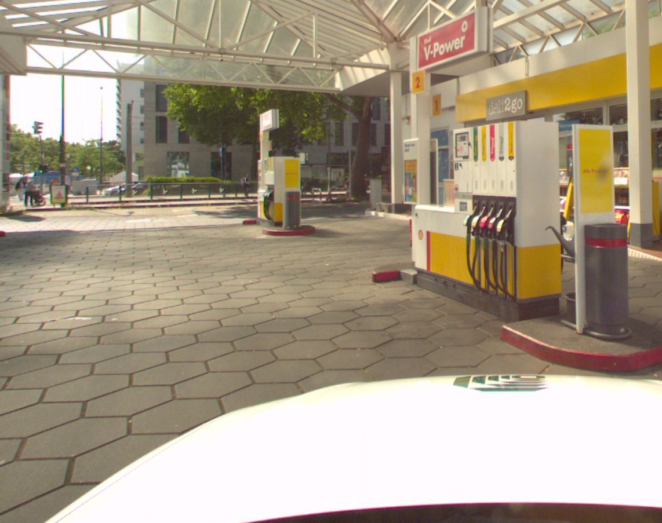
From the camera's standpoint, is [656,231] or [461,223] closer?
[461,223]

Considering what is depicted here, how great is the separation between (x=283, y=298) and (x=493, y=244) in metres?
2.96

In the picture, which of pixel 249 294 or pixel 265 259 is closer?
pixel 249 294

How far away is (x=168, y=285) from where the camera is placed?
868 centimetres

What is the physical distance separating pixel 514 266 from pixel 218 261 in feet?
21.4

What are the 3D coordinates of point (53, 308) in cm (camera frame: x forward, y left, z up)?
(776, 297, -44)

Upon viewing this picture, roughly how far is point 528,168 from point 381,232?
30.6ft

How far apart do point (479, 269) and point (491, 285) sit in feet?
0.69

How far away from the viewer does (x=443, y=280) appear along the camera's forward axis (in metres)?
6.69

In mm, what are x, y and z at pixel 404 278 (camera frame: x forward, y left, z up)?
(7847, -1044, -239)

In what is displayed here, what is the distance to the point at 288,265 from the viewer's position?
390 inches

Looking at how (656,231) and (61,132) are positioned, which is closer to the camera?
(656,231)

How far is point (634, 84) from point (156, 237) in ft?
39.5

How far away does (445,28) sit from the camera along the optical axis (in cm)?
655

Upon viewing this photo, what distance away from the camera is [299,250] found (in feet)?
37.7

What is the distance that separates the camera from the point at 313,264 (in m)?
9.89

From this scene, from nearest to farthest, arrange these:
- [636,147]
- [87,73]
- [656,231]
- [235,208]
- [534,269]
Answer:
[534,269] → [636,147] → [656,231] → [87,73] → [235,208]

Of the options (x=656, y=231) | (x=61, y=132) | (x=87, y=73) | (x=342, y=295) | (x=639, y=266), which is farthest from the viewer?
(x=61, y=132)

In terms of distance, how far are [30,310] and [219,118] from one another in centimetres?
5882

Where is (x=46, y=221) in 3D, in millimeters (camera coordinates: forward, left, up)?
(23446, 9451, 1621)

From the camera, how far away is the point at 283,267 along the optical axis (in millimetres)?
9815

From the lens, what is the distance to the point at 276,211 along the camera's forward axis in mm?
15687

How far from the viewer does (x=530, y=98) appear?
40.7 feet
